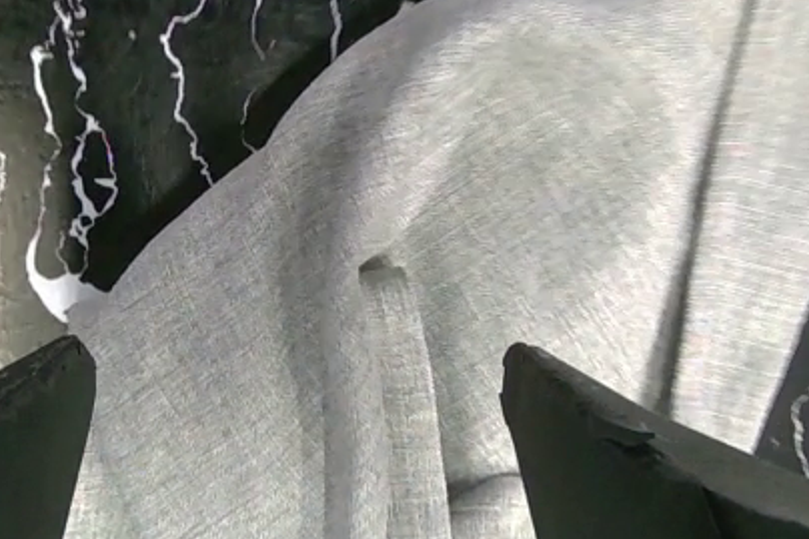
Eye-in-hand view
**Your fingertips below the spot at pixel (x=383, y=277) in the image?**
yes

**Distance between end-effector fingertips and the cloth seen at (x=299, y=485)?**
64 mm

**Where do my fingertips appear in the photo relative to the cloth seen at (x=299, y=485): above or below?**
above

